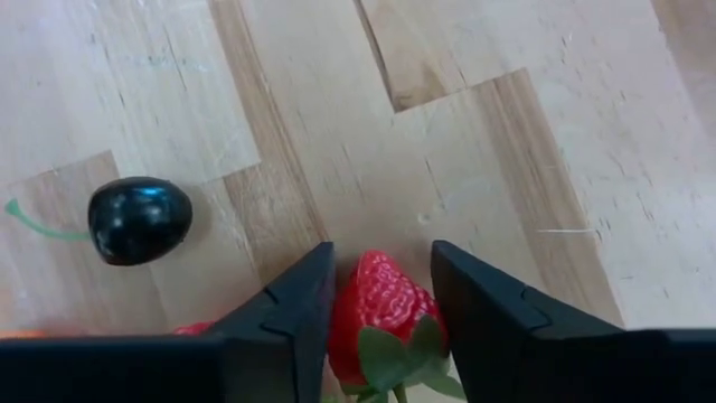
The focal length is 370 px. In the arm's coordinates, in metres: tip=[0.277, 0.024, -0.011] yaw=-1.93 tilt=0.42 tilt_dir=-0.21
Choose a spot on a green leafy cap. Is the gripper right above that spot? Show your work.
Green leafy cap: pixel (384, 358)
Spot straight below the gripper: (391, 263)
Offset right in the picture ≈ -0.003 m
Offset up in the picture ≈ -0.021 m
Picture right, in the arm's axes = (cos(yaw), sin(yaw)) = (cos(-1.93), sin(-1.93)) = (-0.352, -0.936)
Picture up, in the arm's axes = (-sin(yaw), cos(yaw)) = (0.936, -0.352)
Move = offset right · picture right + offset up · picture up = -0.003 · (-0.352, -0.936) + (-0.021) · (0.936, -0.352) = (-0.019, 0.010) m
New position = tip + move = (0.277, 0.024) + (-0.019, 0.010) = (0.258, 0.034) m
Length of the move = √((-0.019)² + 0.010²) = 0.021 m
Lined up (within 0.02 m)? 0.021 ≥ 0.02, so no
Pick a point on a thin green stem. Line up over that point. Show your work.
Thin green stem: pixel (54, 233)
Spot straight below the gripper: (391, 263)
Offset right in the picture ≈ -0.106 m
Offset up in the picture ≈ 0.008 m
Picture right, in the arm's axes = (cos(yaw), sin(yaw)) = (cos(-1.93), sin(-1.93)) = (-0.352, -0.936)
Picture up, in the arm's axes = (-sin(yaw), cos(yaw)) = (0.936, -0.352)
Move = offset right · picture right + offset up · picture up = -0.106 · (-0.352, -0.936) + 0.008 · (0.936, -0.352) = (0.045, 0.096) m
New position = tip + move = (0.277, 0.024) + (0.045, 0.096) = (0.322, 0.120) m
Length of the move = √(0.045² + 0.096²) = 0.106 m
Lined up before moving (within 0.02 m)? 0.106 ≥ 0.02, so no
